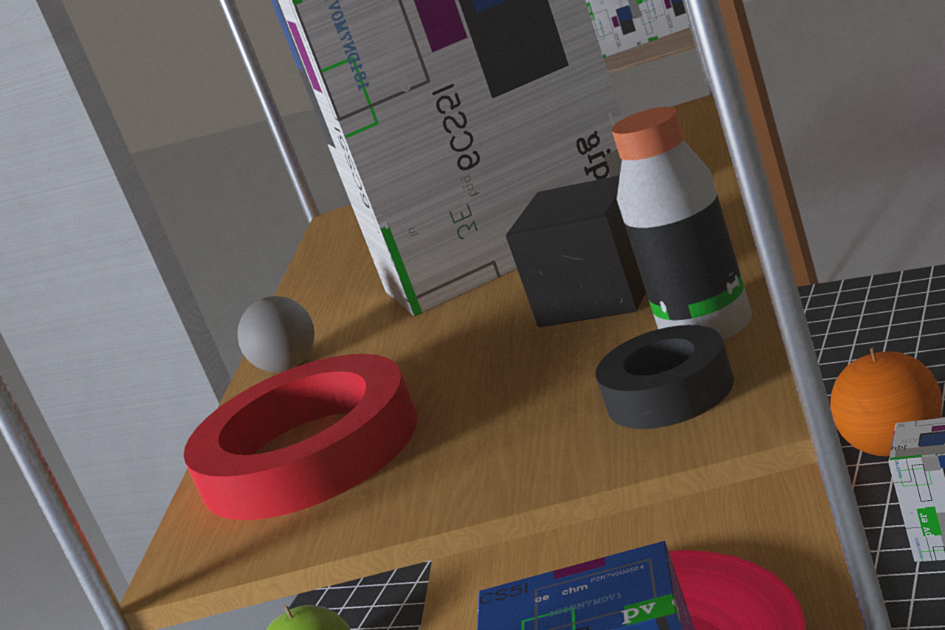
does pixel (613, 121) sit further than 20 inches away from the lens Yes
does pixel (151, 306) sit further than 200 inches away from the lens No
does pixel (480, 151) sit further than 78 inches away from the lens No
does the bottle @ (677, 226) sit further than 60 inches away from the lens No
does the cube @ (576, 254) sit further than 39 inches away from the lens No
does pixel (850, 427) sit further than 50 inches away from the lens No
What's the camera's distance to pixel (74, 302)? 91.7 inches
